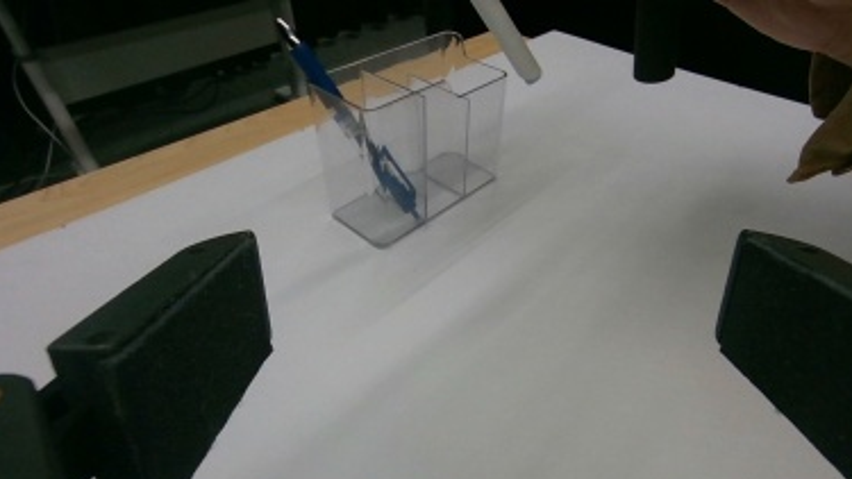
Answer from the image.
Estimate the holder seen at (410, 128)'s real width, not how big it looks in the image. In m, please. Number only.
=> 0.131
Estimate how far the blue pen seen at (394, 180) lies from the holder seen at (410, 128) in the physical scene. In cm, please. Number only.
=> 3.5
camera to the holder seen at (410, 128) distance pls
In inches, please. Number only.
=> 11.7
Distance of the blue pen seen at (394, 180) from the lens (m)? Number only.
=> 0.314
